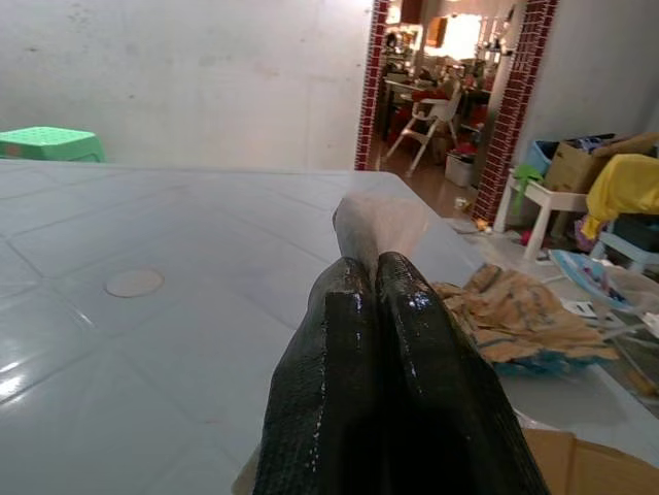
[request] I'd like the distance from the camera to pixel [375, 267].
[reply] About 9.5 cm
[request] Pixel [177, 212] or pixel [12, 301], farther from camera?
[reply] Pixel [177, 212]
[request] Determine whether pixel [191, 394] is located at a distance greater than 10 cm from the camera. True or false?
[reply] True
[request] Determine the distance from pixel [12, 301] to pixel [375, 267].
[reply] About 37.5 cm
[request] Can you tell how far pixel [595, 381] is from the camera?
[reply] About 32.7 cm
